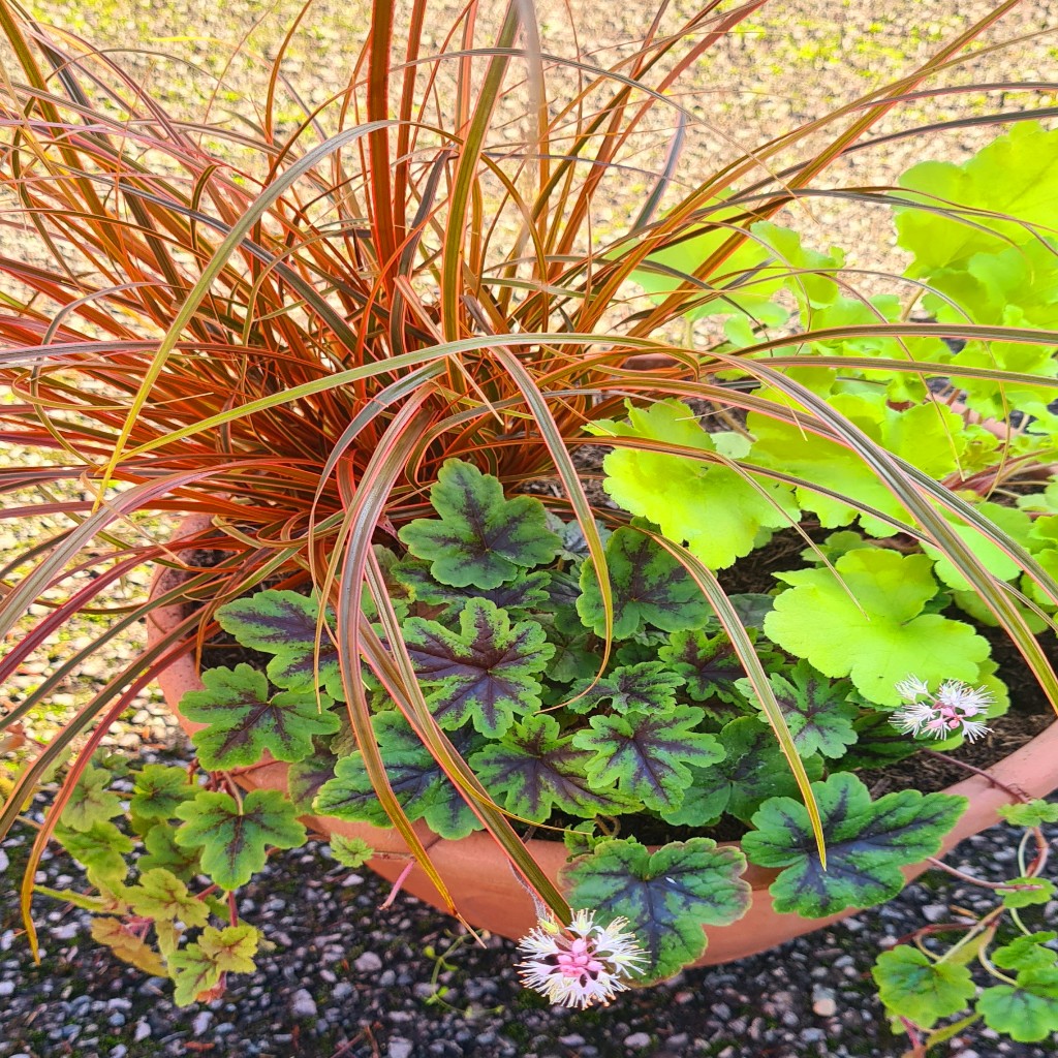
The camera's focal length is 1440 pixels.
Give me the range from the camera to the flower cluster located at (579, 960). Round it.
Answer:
0.44 m
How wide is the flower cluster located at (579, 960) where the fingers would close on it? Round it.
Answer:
0.04 m
